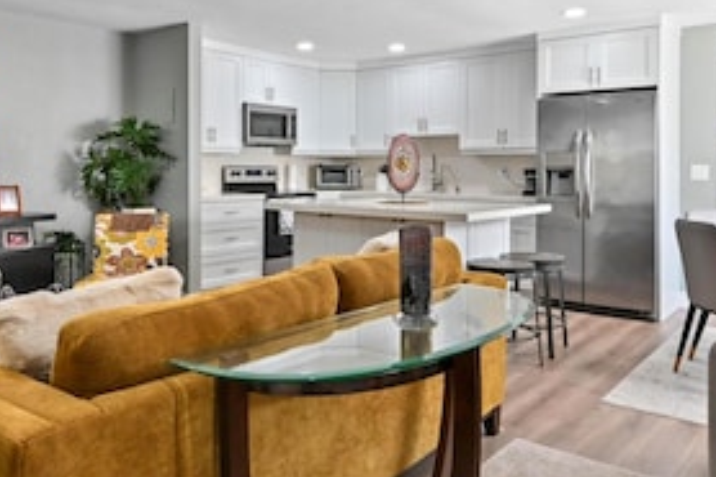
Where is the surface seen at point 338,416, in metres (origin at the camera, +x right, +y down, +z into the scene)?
(-0.07, 0.52, 2.02)

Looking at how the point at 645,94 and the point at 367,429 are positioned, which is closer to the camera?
the point at 367,429

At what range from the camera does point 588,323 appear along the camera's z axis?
5115 mm

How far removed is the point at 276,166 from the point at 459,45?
2304 mm

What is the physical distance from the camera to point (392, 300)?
7.73 ft

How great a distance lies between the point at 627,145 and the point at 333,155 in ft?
10.9

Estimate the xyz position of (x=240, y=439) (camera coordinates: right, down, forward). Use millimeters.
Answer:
(-280, 451, 1532)

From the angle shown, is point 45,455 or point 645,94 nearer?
point 45,455

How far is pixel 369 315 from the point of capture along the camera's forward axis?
6.75ft

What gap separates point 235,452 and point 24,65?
4.37 meters

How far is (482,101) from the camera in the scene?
21.1 feet

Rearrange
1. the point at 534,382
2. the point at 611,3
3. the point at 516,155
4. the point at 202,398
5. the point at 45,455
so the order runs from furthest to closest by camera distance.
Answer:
the point at 516,155
the point at 611,3
the point at 534,382
the point at 202,398
the point at 45,455

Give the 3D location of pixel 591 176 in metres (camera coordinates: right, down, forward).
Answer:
(1.84, -0.54, 5.35)

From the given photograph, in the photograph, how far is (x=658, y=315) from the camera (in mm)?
5211

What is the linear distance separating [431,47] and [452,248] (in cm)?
393

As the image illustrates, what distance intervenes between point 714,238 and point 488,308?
6.78 ft

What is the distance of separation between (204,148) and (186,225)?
962 millimetres

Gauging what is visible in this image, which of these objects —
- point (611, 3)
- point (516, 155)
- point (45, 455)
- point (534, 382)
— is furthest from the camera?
point (516, 155)

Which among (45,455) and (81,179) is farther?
(81,179)

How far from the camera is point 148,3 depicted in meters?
4.40

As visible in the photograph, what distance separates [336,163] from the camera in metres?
7.59

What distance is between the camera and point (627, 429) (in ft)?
10.3

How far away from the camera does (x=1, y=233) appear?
443 cm
